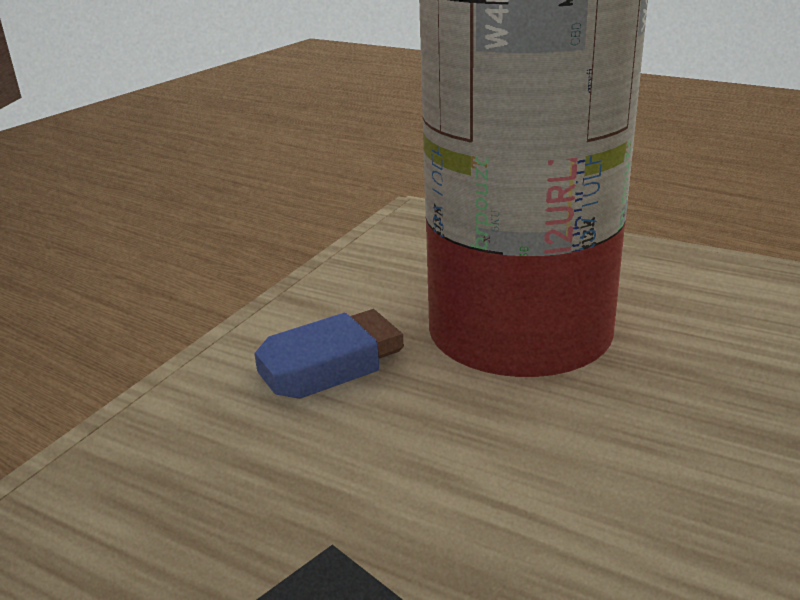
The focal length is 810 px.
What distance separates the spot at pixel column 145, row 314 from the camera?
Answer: approx. 256.8cm
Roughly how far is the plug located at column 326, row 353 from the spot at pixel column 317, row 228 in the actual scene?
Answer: approx. 289.1cm
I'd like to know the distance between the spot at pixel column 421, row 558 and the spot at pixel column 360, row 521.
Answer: approx. 1.9cm
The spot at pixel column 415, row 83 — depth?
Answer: approx. 493.9cm
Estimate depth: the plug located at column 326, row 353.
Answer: approx. 23.6cm
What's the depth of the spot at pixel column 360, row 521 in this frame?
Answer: approx. 19.2cm
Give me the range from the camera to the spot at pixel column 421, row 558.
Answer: approx. 18.1cm
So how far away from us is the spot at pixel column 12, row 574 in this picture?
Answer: approx. 18.2cm
